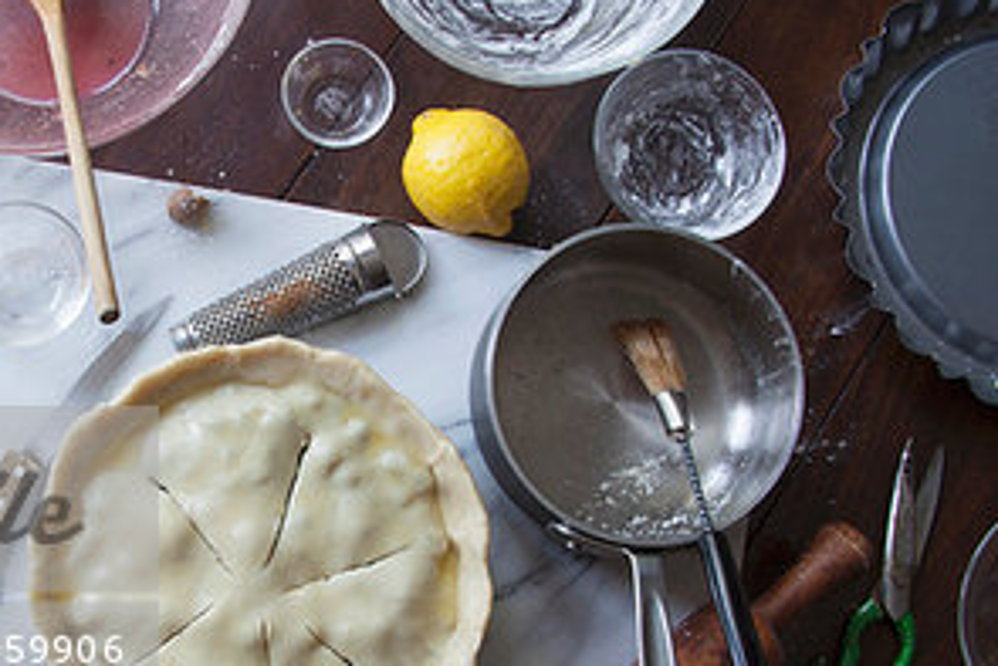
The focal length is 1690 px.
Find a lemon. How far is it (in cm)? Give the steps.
Pixel: (465, 170)
Endpoints: (421, 113), (509, 228)
Span in the image = sqrt((509 - 421)^2 + (228 - 113)^2) = 145 px
True span ≈ 7.8 cm
Depth = focal length * true span / span in the image = 1690 * 7.8 / 145 = 90.9 cm
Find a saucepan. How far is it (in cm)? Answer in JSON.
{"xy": [627, 451], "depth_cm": 93.4}
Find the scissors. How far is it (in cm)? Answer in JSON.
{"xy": [904, 633], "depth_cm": 94.8}
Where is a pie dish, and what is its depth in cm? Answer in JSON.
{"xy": [265, 576], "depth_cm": 88.6}
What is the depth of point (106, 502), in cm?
89.4
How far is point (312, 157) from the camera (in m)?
0.958
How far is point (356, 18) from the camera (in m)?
0.960
